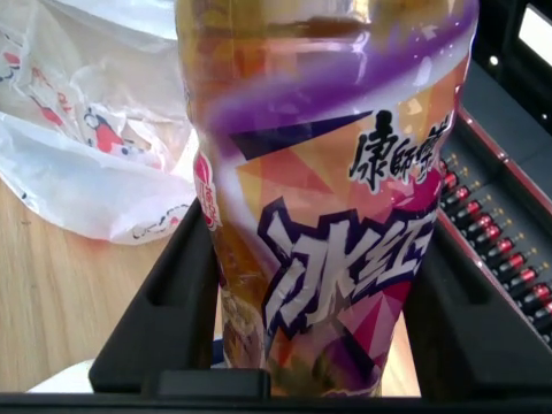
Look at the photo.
Who's closer to the camera, the point at [497, 166] or the point at [329, 114]?
Answer: the point at [329, 114]
Find the depth of the point at [209, 179].
Answer: Depth: 0.076 m.
Compared with the point at [24, 280], is the point at [86, 41] farther from the camera?
Answer: Yes.
